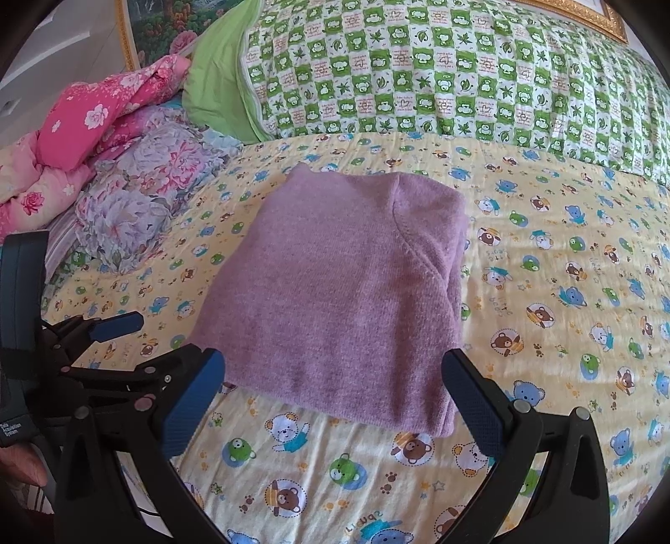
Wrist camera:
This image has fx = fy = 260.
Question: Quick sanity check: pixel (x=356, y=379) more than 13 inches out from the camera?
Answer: no

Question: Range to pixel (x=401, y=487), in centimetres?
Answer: ~11.9 centimetres

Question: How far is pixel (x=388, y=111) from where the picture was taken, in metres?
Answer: ~0.397 metres

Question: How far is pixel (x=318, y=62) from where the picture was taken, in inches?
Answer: ~14.0 inches

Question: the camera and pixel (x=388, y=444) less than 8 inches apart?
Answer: yes

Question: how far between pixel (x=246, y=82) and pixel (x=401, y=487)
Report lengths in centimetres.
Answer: ~65.6 centimetres

